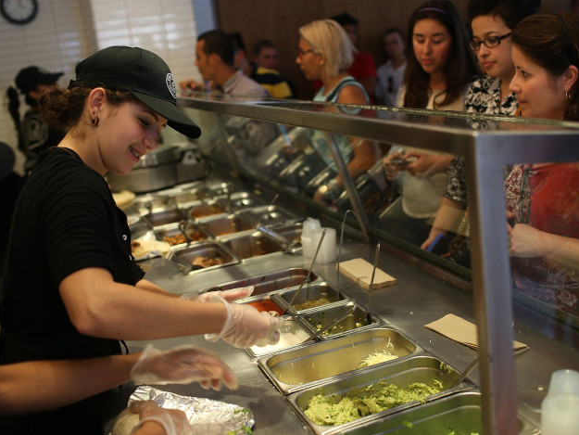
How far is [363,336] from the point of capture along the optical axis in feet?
6.44

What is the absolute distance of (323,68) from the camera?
3652 millimetres

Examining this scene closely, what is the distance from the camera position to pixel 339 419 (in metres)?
1.56

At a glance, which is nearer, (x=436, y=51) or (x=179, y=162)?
(x=436, y=51)

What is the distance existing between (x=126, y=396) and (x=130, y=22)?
14.8 feet

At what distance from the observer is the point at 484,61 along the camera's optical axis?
255 centimetres

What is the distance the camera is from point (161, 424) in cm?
134

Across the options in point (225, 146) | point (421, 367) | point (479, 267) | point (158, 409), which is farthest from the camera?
point (225, 146)

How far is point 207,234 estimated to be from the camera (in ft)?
11.0

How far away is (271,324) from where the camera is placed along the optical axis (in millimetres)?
1480

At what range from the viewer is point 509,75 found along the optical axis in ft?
8.35

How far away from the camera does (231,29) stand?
6444mm

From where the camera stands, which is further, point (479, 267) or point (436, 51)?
point (436, 51)

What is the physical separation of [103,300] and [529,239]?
4.06 ft

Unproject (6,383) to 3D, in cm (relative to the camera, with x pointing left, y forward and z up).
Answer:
(63, 123, -37)

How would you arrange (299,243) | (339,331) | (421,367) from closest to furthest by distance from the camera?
1. (421,367)
2. (339,331)
3. (299,243)

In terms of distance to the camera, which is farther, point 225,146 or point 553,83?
point 225,146

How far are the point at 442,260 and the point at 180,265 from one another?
4.29 feet

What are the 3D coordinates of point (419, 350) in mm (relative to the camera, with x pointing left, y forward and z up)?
(-415, 1789, -424)

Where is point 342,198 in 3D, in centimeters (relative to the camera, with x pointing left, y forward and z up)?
(-28, 300, 10)

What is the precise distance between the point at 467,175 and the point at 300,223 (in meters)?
2.26

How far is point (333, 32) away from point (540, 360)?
2618 millimetres

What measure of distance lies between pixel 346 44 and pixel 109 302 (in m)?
2.89
